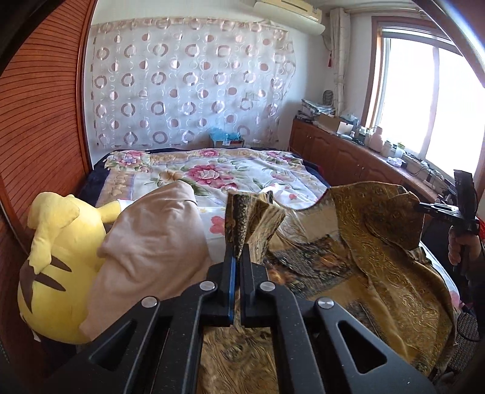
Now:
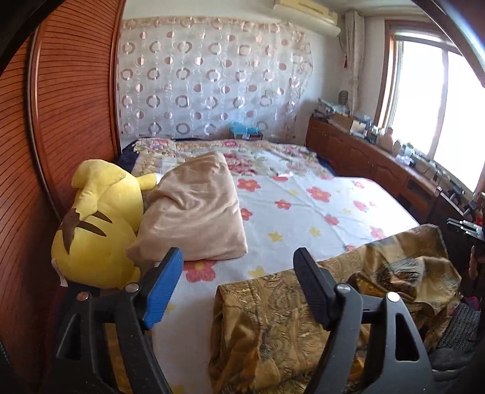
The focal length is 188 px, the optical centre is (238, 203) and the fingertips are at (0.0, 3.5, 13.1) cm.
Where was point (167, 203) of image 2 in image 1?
[115, 271]
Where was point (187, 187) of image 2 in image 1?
[141, 244]
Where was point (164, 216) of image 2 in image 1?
[109, 296]
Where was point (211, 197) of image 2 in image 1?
[170, 260]
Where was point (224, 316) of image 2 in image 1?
out of view
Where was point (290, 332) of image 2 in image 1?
out of view
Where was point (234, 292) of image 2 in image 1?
out of view
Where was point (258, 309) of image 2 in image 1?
out of view
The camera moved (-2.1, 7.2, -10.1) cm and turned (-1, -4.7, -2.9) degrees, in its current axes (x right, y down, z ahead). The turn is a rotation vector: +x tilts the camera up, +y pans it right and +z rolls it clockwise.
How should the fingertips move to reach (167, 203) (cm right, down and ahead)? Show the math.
Match in image 1: (115, 271)
Lens distortion: too large to triangulate
Depth by eye ≈ 29.4 cm
Right of the camera ≈ -11.6 cm
Down from the camera ≈ 0.0 cm
Offset = (right, down, depth) − fingertips = (-11.6, 0.0, 29.4) − (0.0, 3.5, 13.1) = (-11.6, -3.5, 16.3) cm
Is that point where the fingertips would close? no
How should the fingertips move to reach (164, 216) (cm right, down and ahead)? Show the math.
Match in image 1: (109, 296)
Lens distortion: too large to triangulate
Depth by eye ≈ 26.8 cm
Right of the camera ≈ -11.2 cm
Down from the camera ≈ 2.0 cm
Offset = (right, down, depth) − fingertips = (-11.2, 2.0, 26.8) − (0.0, 3.5, 13.1) = (-11.2, -1.5, 13.7) cm
Is that point where the fingertips would close? no
